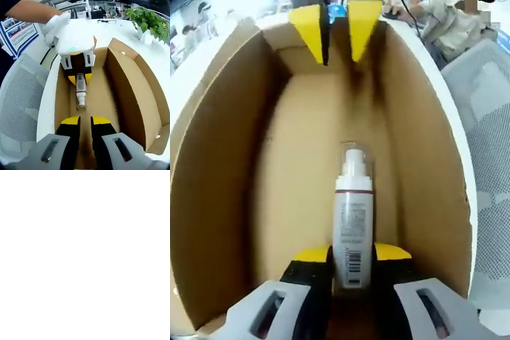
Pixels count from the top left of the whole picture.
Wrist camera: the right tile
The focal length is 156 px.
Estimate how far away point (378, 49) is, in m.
0.146
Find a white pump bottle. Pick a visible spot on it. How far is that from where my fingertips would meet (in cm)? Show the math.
Where the fingertips would meet: at (349, 236), depth ≈ 12.4 cm
White pump bottle: at (353, 222), depth ≈ 10.1 cm
Ahead = object depth - fingertip depth = 10.1 - 12.4 = -2.3 cm
Right of the fingertips ≈ 0.3 cm
Down from the fingertips ≈ -2.0 cm
Distance = √(ahead² + right² + down²) = √((-2.3)² + 0.3² + (-2.0)²) = 3.1 cm
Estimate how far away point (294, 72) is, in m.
0.175
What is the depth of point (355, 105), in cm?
16.7
